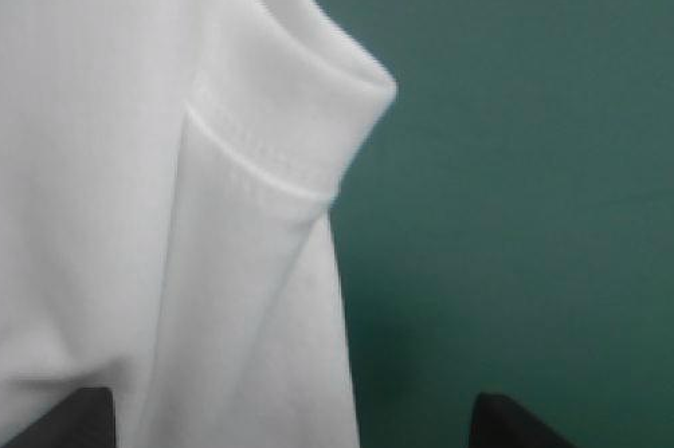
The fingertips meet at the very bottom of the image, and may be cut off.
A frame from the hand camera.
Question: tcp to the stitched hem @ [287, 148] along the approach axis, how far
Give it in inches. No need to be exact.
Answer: Looks like 1 inch.

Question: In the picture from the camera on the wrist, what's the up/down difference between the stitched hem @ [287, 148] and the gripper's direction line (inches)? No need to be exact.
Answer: Should be 2 inches up.

